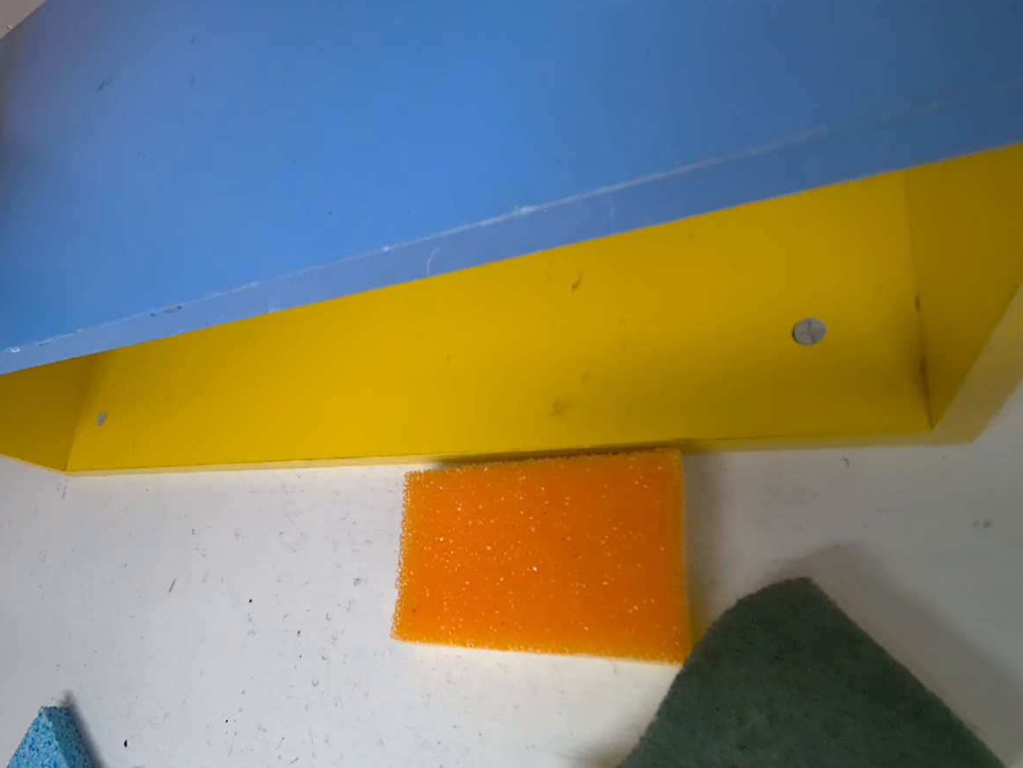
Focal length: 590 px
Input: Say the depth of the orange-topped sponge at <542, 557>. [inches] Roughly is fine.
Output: Around 9 inches.
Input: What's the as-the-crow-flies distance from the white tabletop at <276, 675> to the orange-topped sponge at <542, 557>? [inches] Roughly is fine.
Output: Best guess: 6 inches.
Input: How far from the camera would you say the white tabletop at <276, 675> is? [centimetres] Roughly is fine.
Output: I'd say 30 centimetres.
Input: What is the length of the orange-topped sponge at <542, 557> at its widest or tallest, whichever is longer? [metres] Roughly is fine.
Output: It's 0.11 metres long.
